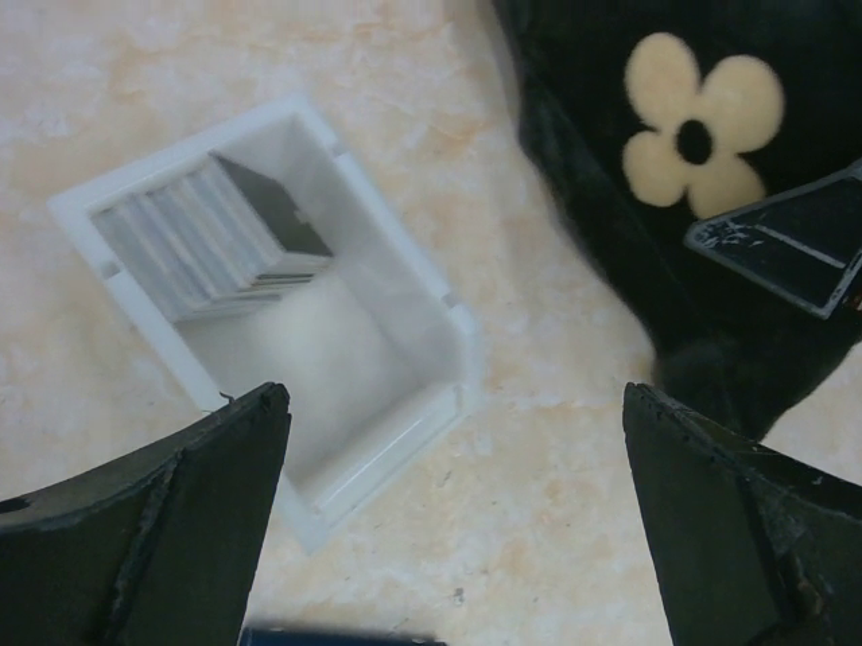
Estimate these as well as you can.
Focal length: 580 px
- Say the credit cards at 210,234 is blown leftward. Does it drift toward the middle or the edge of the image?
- The edge.
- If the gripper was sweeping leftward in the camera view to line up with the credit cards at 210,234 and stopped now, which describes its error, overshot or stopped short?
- Stopped short.
